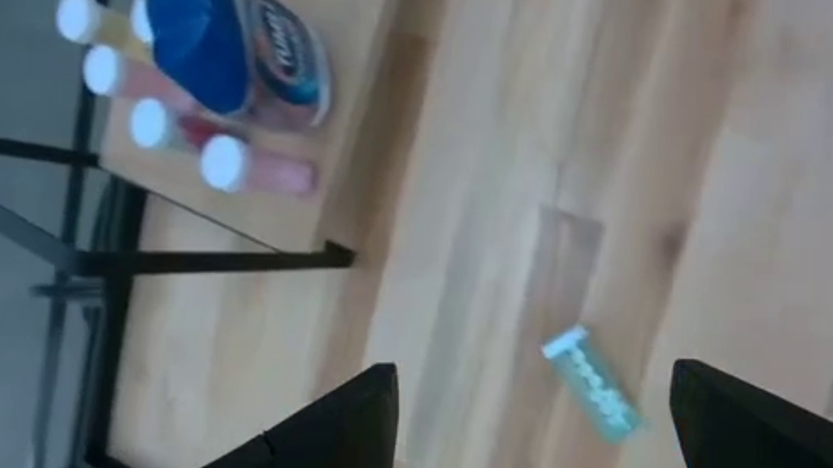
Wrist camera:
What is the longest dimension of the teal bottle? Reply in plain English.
In real life, the teal bottle is about 7 cm long.
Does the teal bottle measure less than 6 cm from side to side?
Yep.
